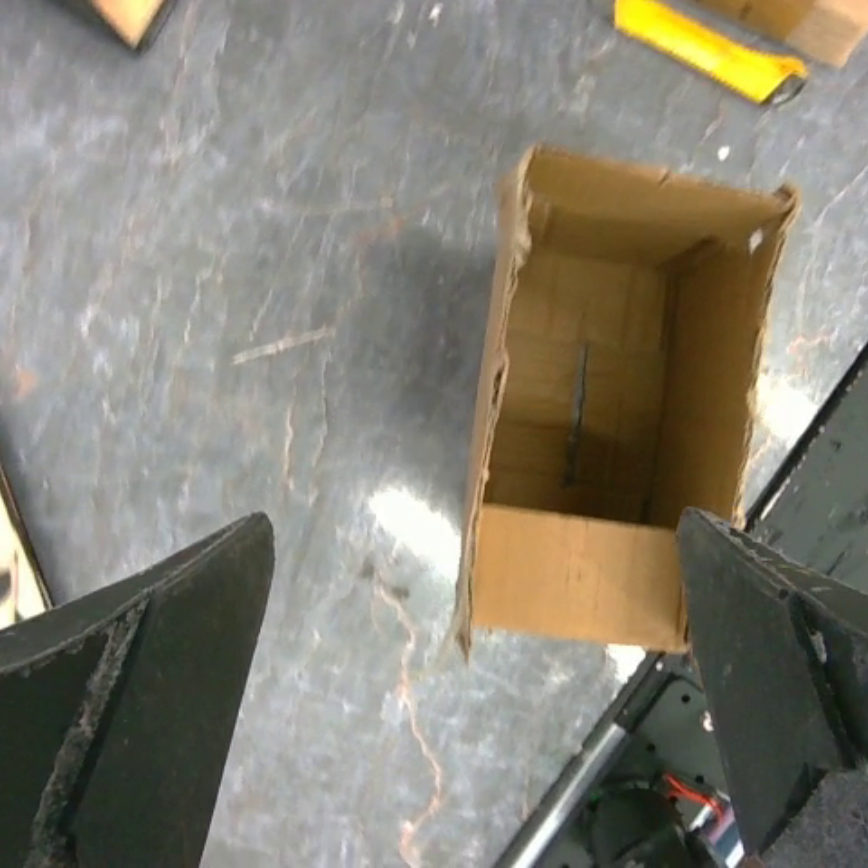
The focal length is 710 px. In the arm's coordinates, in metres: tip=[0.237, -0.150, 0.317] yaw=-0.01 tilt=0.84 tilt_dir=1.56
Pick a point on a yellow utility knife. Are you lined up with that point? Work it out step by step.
Yellow utility knife: pixel (765, 76)
Where the gripper would land if it went straight down: (475, 466)
Gap right in the picture ~ 0.182 m
Gap up in the picture ~ 0.233 m
Picture right, in the arm's axes = (cos(yaw), sin(yaw)) = (cos(-0.01), sin(-0.01)) = (1.000, -0.010)
Picture up, in the arm's axes = (-sin(yaw), cos(yaw)) = (0.010, 1.000)
Move = gap right * picture right + gap up * picture up = 0.182 * (1.000, -0.010) + 0.233 * (0.010, 1.000) = (0.184, 0.231) m
Target = tip + move = (0.237, -0.150) + (0.184, 0.231) = (0.421, 0.081) m
Length of the move = sqrt(0.184**2 + 0.231**2) = 0.295 m
Lined up (within 0.02 m)? 0.295 >= 0.02, so no
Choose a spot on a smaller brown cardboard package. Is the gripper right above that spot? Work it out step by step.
Smaller brown cardboard package: pixel (628, 297)
Where the gripper would land if it went straight down: (475, 466)
Gap right in the picture ~ 0.098 m
Gap up in the picture ~ 0.097 m
Picture right, in the arm's axes = (cos(yaw), sin(yaw)) = (cos(-0.01), sin(-0.01)) = (1.000, -0.010)
Picture up, in the arm's axes = (-sin(yaw), cos(yaw)) = (0.010, 1.000)
Move = gap right * picture right + gap up * picture up = 0.098 * (1.000, -0.010) + 0.097 * (0.010, 1.000) = (0.099, 0.096) m
Target = tip + move = (0.237, -0.150) + (0.099, 0.096) = (0.336, -0.054) m
Length of the move = sqrt(0.099**2 + 0.096**2) = 0.138 m
Lined up (within 0.02 m)? 0.138 >= 0.02, so no
